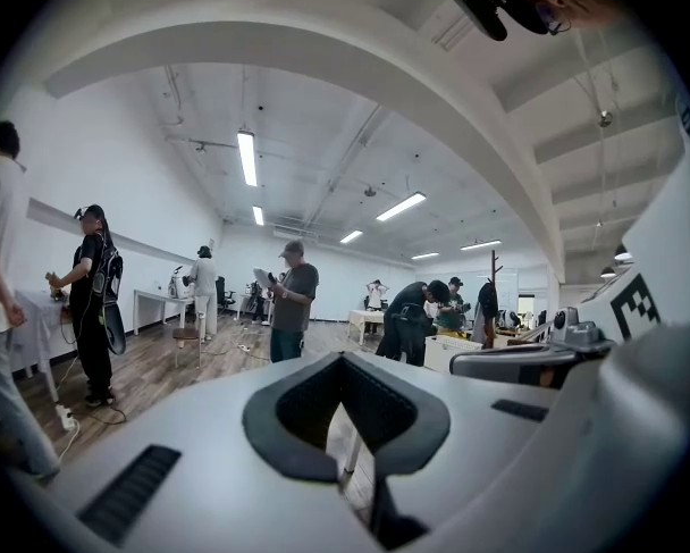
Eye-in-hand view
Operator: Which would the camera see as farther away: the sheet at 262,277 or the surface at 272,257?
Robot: surface at 272,257
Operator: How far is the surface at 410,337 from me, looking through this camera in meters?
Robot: 1.58
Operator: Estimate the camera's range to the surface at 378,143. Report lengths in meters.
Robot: 2.17
